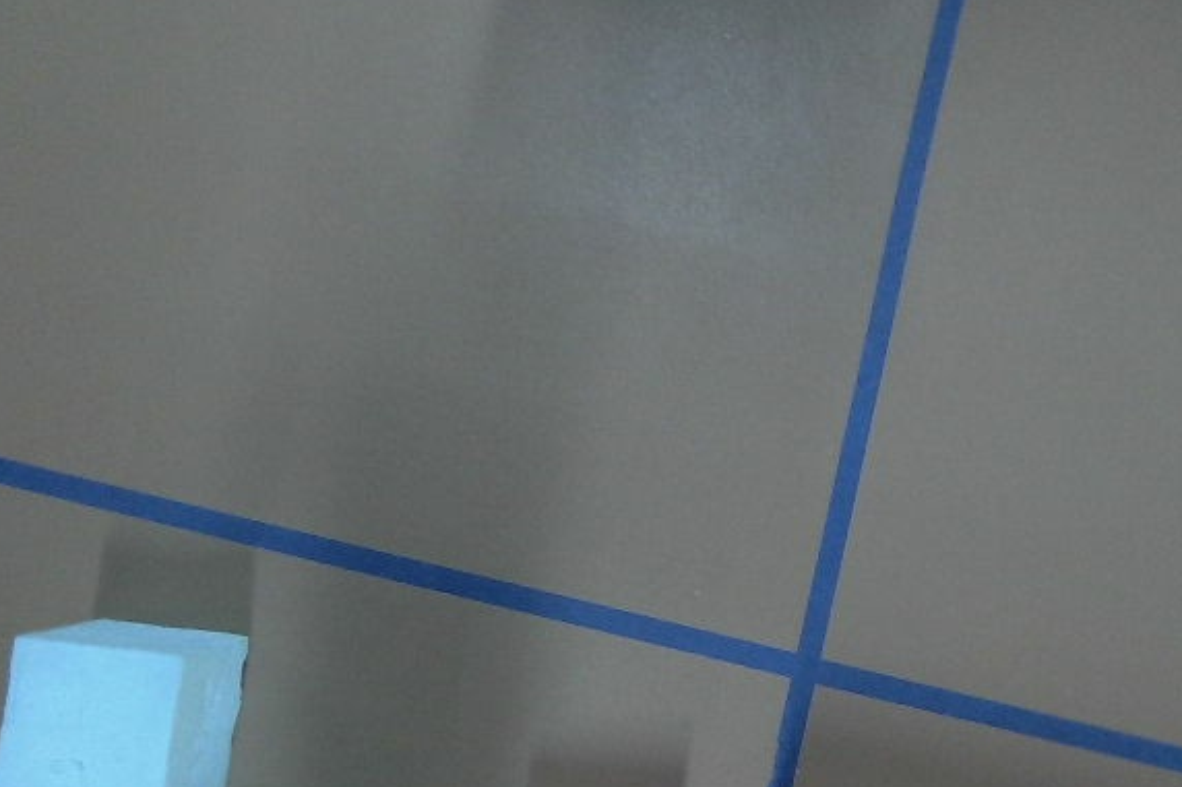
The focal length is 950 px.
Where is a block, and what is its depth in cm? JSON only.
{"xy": [120, 709], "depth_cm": 31.0}
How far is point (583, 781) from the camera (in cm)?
37.6
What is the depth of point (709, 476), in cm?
38.8
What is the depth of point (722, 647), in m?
0.382
